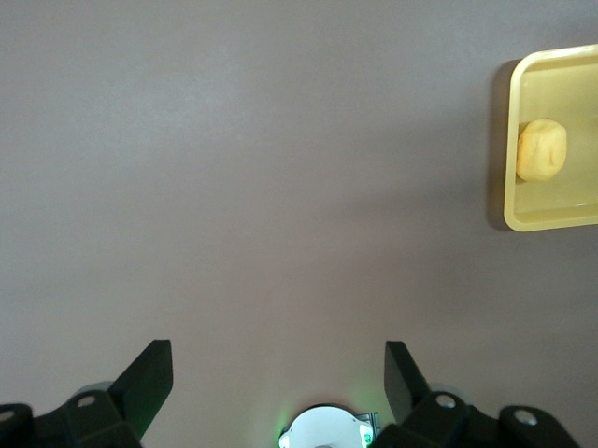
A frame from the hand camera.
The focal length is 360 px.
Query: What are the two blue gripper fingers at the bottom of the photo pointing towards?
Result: The fingers are black, not blue; they point up the photo
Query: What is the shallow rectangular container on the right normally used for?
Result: Holding or carrying items
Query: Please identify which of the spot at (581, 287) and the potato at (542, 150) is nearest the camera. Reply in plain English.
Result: I'd say the potato at (542, 150).
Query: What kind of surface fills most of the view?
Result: It is a plain, smooth greyish surface with a slight sheen.
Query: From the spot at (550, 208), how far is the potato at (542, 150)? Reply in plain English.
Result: roughly 0.120 m
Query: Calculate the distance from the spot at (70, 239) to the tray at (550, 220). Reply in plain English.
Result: My estimate is 0.792 m.
